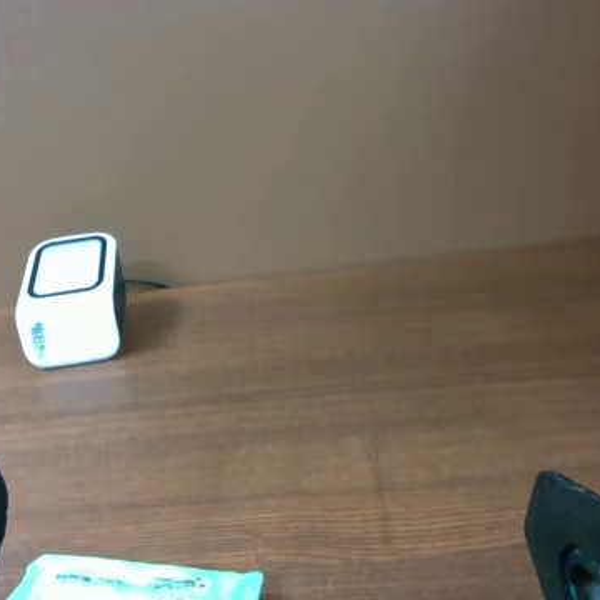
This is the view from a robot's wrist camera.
Is the teal packet @ (62, 575) rightward of where the gripper currently is?
[A] Yes
[B] No
[B]
Is the white barcode scanner @ (74, 290) rightward of where the gripper currently is?
[A] Yes
[B] No
[B]
how far in front of the tool tip is the teal packet @ (62, 575), along the approach
[A] 11.4 centimeters
[B] 92.9 centimeters
[C] 23.0 centimeters
[D] 46.2 centimeters
[A]
